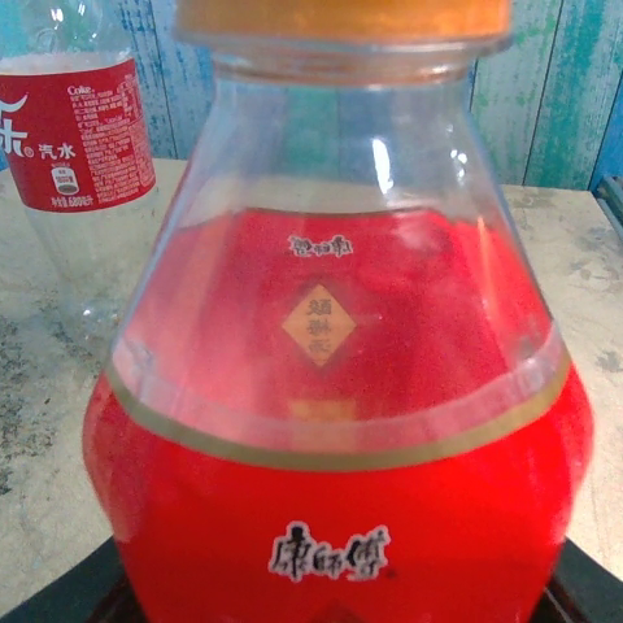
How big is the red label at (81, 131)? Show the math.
Actual size ≈ 6.5 cm
Opposite edges: (3, 146), (143, 121)
Apparent size = sqrt((143 - 3)^2 + (146 - 121)^2) = 142 px
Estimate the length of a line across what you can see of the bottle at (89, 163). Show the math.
Actual size ≈ 6.7 cm
Opposite edges: (16, 184), (149, 147)
Apparent size = sqrt((149 - 16)^2 + (184 - 147)^2) = 138 px
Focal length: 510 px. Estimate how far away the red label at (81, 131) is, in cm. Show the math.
Depth = focal length * actual size / apparent size = 510 * 6.5 / 142 = 23.3 cm
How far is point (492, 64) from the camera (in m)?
0.586
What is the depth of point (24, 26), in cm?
21.4
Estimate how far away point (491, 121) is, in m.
0.621
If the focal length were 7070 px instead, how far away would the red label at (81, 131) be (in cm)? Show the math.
Depth = focal length * actual size / apparent size = 7070 * 6.5 / 142 = 323.6 cm
